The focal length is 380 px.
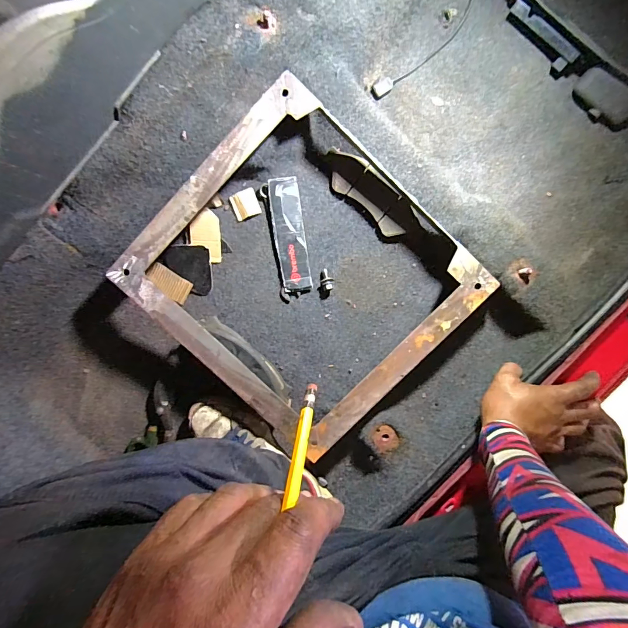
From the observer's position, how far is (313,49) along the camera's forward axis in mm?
479

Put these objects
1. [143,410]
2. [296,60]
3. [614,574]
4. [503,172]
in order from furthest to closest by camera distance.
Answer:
[143,410]
[503,172]
[296,60]
[614,574]

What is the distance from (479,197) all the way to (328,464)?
0.48 m

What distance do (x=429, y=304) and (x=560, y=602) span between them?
39.8cm

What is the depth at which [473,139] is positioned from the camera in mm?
560

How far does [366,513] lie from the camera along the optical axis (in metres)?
0.56

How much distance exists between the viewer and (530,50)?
1.780ft

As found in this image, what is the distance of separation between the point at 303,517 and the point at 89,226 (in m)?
0.52

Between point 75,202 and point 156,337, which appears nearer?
point 75,202

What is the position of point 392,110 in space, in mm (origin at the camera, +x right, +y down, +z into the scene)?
(121, -309, 558)

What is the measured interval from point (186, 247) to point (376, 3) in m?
0.42

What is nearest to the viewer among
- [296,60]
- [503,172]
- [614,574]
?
[614,574]

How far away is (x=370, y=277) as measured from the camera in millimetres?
585

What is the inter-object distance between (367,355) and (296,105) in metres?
0.37

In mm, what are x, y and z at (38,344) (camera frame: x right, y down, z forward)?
(-418, 44, 605)

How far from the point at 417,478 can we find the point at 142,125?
0.59 m

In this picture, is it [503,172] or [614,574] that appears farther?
[503,172]

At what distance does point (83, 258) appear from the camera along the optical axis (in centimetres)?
55.5

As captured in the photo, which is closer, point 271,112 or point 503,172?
point 271,112

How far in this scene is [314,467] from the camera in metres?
0.62

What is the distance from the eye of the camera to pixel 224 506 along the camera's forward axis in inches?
7.88

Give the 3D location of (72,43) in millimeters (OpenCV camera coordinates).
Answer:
(-230, -260, 367)

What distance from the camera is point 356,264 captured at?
58.3 cm
